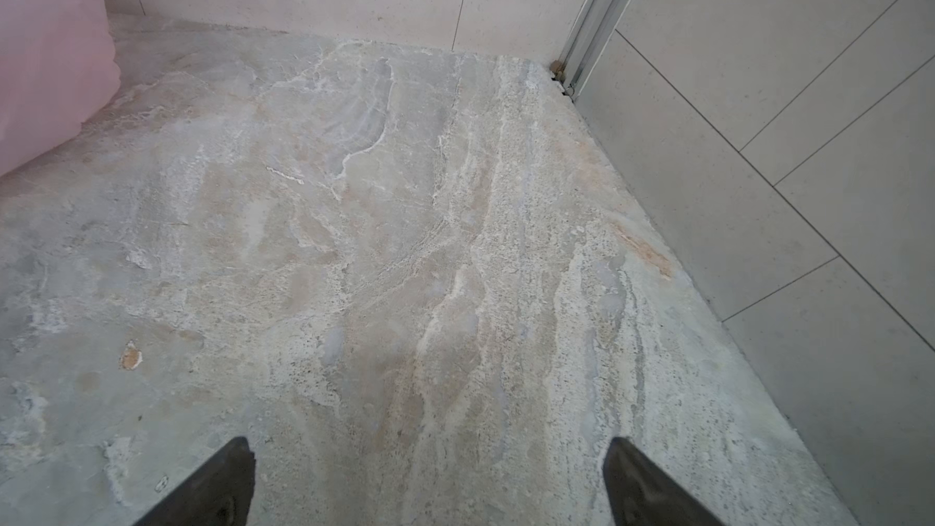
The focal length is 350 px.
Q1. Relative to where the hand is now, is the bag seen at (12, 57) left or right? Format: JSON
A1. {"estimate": "left"}

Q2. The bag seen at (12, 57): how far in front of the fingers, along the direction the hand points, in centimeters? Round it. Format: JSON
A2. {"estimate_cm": 14}

